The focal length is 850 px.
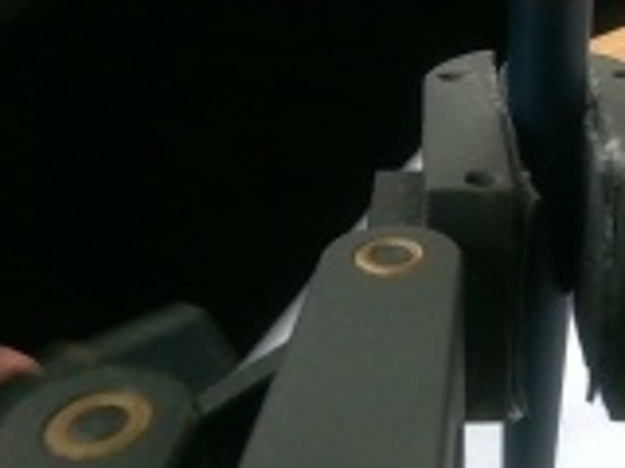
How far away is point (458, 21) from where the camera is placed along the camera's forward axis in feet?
4.96

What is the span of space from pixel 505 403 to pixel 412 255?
0.02 meters

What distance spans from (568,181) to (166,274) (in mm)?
1162

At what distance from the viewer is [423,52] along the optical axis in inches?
58.17

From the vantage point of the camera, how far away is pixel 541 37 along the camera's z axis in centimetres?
9.1

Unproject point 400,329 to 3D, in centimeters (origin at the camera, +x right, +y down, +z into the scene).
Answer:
(0.7, 0.7, 6.7)

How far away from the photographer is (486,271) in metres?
0.08

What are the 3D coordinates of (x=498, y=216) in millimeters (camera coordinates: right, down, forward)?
(18, -2, 82)

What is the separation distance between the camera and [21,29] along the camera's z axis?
1167 millimetres

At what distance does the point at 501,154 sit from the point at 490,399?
0.085 ft

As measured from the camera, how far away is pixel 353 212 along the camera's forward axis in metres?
1.40

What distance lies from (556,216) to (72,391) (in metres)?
0.06

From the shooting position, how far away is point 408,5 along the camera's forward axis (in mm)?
1467

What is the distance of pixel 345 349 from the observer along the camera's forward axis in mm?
65

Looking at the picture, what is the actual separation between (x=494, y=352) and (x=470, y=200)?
0.053 ft

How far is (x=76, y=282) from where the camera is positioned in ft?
3.87

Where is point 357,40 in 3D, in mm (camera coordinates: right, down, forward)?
(78, -327, 1424)
